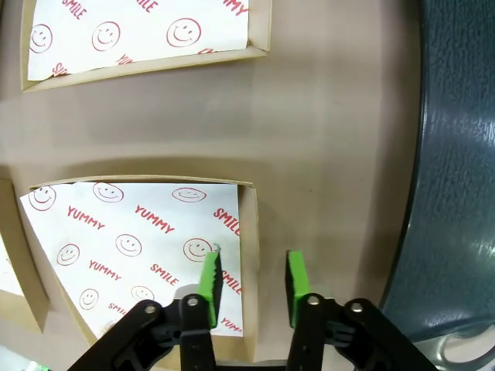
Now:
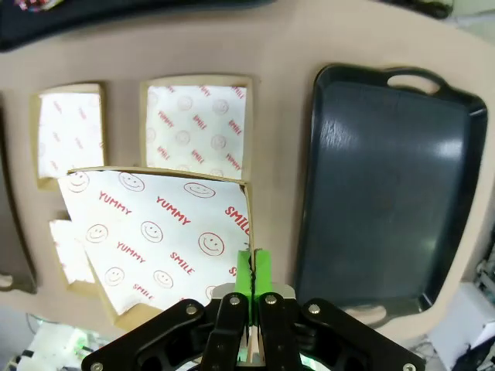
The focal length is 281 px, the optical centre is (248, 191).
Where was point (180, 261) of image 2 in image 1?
moved
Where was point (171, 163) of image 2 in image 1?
[88, 23]
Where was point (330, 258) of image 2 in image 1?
[447, 244]
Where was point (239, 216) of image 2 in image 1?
moved
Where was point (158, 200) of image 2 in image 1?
moved
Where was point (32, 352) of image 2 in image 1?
out of view
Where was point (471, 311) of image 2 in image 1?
out of view
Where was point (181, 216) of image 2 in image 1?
moved
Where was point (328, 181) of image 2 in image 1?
[449, 54]
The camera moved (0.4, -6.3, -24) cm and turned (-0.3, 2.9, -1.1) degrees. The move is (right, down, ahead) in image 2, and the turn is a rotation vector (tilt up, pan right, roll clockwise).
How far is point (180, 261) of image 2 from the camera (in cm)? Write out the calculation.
Same point in image 1: it moved, so can't triangulate
Depth: about 17.4 cm
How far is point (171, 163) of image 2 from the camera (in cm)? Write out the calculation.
Same point in image 1: (88, 23)
Lens distortion: too large to triangulate
Depth: about 35.8 cm
